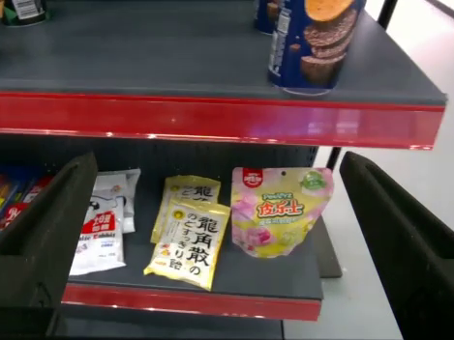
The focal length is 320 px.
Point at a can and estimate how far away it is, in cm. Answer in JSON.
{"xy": [317, 22], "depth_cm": 24.2}
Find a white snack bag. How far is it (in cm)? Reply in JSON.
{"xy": [98, 257], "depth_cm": 63.4}
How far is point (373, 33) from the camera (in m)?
0.39
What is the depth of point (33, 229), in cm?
9.0
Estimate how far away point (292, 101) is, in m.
0.28
